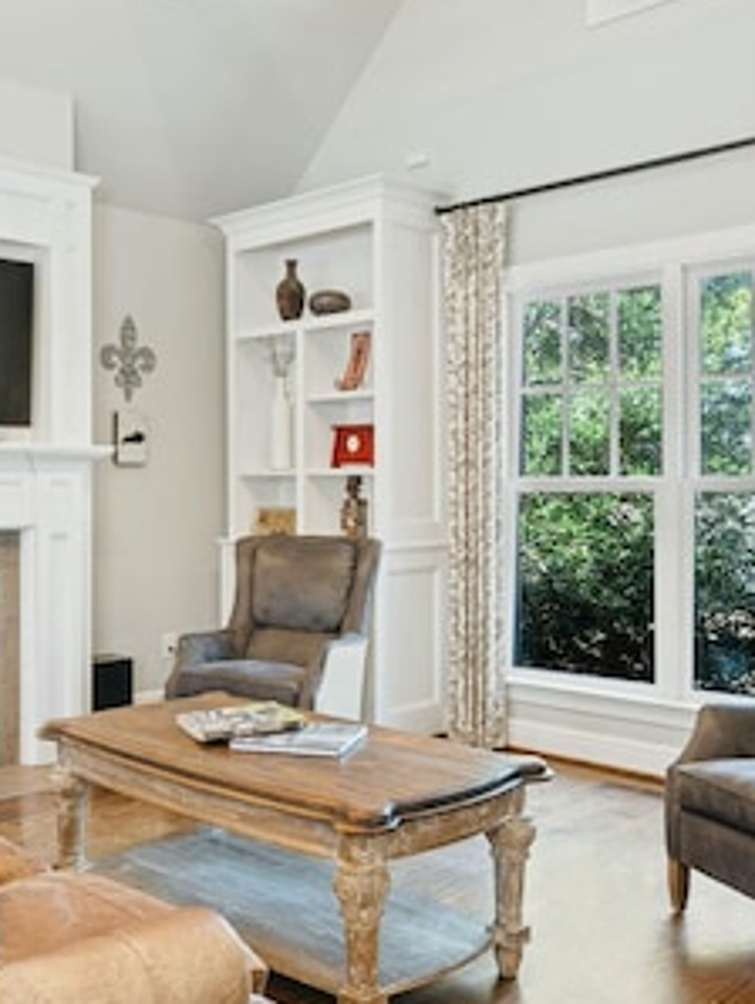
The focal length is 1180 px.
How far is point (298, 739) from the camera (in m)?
3.094
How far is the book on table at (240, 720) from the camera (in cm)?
327.6
